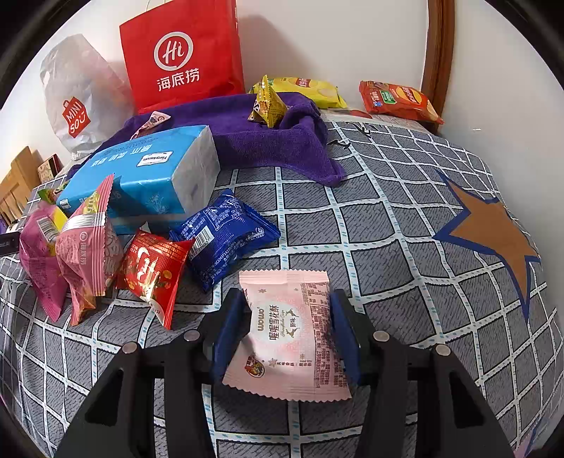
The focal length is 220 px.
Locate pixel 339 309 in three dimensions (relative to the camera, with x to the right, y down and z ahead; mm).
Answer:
(24, 31, 91)

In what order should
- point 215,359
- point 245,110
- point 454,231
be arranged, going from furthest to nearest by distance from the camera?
1. point 245,110
2. point 454,231
3. point 215,359

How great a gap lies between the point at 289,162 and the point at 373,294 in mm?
144

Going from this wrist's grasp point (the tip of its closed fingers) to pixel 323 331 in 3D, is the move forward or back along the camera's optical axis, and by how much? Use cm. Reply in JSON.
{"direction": "back", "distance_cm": 3.6}

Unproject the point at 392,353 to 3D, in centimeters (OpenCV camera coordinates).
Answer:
(3.7, 3.9, 6.1)

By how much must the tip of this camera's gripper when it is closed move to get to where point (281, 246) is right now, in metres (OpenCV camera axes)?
(-0.005, -0.032, 0.017)

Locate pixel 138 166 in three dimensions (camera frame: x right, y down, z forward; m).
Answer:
(-0.105, -0.052, 0.121)

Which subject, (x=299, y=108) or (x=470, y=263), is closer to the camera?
(x=470, y=263)

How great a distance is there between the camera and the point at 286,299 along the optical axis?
10.4 cm

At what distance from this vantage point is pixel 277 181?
19.2 centimetres

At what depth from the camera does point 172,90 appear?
1.000 feet

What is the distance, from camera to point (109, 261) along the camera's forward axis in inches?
3.95

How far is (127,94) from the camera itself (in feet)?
0.993

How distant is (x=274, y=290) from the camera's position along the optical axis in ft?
0.357

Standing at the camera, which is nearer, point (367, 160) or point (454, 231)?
point (454, 231)

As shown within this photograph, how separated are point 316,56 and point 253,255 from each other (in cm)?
49.0

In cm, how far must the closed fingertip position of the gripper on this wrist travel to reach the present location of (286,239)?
4.2

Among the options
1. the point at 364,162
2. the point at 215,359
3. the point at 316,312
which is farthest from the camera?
the point at 364,162

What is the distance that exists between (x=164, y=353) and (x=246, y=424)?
5.4 centimetres

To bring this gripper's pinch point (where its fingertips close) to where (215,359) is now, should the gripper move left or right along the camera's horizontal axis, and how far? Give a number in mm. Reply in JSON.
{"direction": "left", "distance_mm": 25}

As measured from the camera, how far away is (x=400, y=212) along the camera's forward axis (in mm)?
164

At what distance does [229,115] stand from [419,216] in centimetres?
32.7

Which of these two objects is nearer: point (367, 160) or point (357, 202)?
point (357, 202)

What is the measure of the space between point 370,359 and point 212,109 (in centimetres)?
41.1

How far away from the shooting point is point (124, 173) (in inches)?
4.64

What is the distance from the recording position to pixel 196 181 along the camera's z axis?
0.491 feet

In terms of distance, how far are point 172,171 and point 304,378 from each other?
13.3 centimetres
